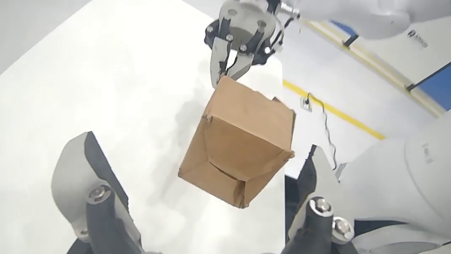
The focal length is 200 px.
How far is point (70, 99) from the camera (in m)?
0.350
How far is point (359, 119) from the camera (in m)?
2.054
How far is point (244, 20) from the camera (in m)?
0.242
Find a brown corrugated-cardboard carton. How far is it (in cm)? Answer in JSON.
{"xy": [240, 144], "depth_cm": 15.9}
